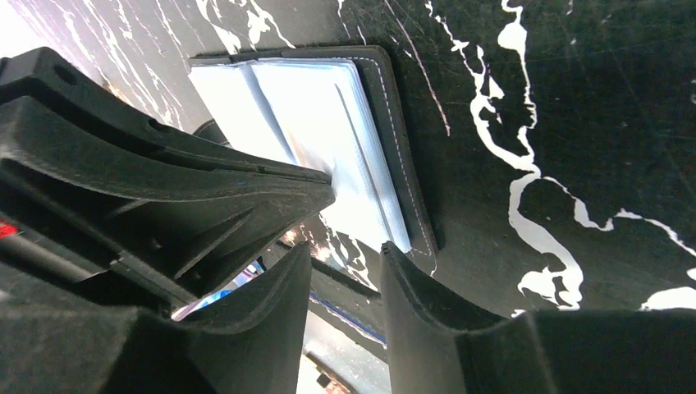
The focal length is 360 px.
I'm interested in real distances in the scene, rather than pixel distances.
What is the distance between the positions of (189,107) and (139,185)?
19.2 centimetres

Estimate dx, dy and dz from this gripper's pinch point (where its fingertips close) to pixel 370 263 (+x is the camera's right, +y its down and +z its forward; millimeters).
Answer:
(17, 23, 89)

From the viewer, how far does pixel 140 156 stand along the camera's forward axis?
12.0 centimetres

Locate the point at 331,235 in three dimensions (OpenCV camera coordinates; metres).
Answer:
(-0.012, 0.025, 0.253)

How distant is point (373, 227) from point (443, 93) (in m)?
0.078

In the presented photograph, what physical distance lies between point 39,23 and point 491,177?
1.947 feet

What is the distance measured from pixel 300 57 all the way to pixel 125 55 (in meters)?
0.246

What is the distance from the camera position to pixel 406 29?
0.352 feet

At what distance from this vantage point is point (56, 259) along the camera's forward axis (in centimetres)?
10.6

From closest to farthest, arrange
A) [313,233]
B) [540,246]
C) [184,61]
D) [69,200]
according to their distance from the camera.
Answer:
[69,200] < [540,246] < [184,61] < [313,233]

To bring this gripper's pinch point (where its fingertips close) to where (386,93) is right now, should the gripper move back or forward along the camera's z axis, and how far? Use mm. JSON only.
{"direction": "back", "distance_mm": 26}

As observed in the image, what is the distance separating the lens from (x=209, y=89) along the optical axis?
20.9 cm

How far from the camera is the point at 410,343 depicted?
7.8 centimetres

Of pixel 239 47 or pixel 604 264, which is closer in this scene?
pixel 604 264

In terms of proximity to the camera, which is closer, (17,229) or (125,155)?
(17,229)

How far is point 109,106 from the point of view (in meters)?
0.123

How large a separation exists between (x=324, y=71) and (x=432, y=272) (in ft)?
0.389

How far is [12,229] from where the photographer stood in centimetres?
9.3

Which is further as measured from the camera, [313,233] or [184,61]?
[313,233]

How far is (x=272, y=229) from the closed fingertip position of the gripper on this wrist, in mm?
40

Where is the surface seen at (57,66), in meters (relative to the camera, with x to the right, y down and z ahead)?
(-0.093, -0.043, 0.113)

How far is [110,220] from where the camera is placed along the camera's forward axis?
0.118m

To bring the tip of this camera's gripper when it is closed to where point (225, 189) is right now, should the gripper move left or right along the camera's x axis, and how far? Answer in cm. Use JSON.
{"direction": "left", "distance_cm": 4.5}

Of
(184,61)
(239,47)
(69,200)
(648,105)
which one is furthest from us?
(184,61)

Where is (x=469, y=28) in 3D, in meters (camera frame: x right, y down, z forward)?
(0.032, -0.046, 0.094)

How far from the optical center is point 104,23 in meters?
0.288

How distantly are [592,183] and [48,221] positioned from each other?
155 millimetres
